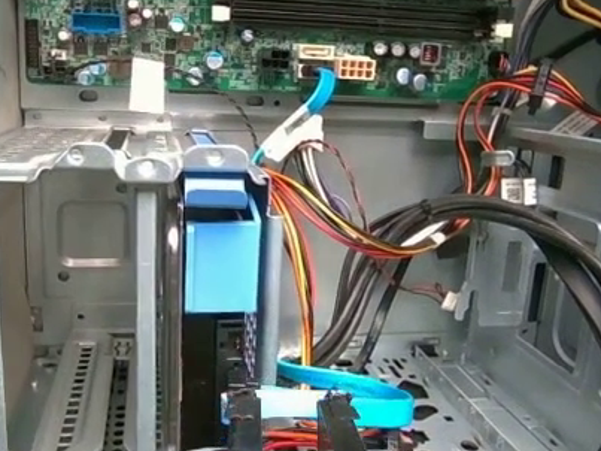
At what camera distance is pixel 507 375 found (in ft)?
1.067

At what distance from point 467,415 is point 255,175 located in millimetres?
194

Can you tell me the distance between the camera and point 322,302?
1.131ft

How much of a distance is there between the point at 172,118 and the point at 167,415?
0.162 meters

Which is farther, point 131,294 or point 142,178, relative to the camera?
point 131,294

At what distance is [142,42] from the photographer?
0.274m

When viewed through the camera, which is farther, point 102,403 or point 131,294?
point 131,294

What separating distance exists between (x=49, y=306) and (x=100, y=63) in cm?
13.3

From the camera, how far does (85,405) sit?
248 millimetres

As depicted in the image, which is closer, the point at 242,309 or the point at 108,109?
the point at 242,309

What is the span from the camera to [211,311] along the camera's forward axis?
16.8 cm

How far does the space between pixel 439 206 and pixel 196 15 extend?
0.482ft

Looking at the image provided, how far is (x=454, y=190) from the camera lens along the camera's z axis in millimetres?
352

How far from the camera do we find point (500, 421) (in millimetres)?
300

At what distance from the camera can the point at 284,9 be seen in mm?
282

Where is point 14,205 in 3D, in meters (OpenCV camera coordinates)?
(-0.138, -0.010, 0.272)

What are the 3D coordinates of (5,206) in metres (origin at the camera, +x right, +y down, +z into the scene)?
(-0.132, -0.008, 0.251)

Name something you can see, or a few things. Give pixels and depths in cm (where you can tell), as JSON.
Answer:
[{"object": "thin blue cable", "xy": [385, 408]}, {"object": "disk", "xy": [221, 250], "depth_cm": 16.4}]
